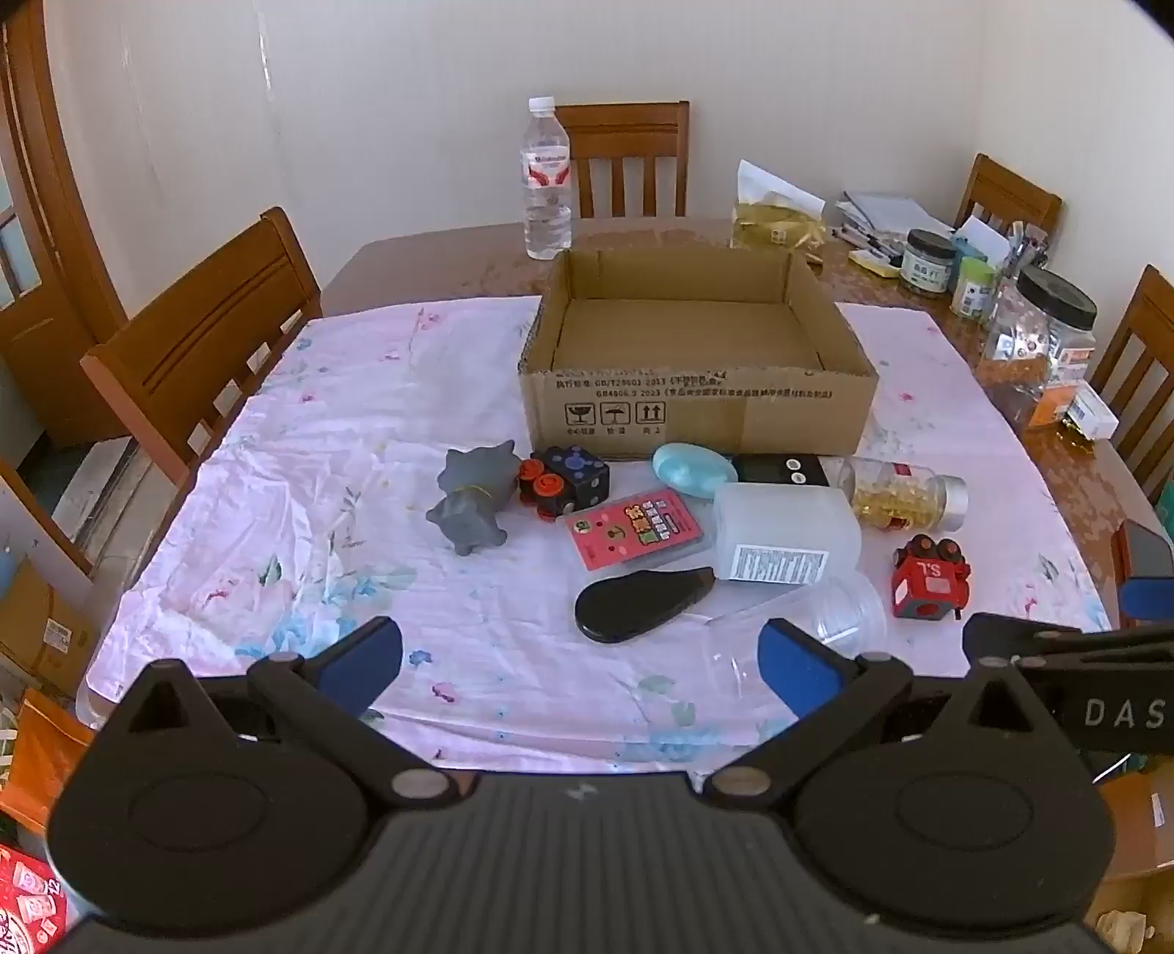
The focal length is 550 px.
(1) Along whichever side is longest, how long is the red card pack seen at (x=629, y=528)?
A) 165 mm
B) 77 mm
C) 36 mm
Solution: B)
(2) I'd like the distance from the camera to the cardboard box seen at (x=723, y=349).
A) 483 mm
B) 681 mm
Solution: A)
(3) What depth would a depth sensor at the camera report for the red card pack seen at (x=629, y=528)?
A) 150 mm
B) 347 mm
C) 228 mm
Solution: B)
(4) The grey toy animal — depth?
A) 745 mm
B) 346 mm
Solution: B)
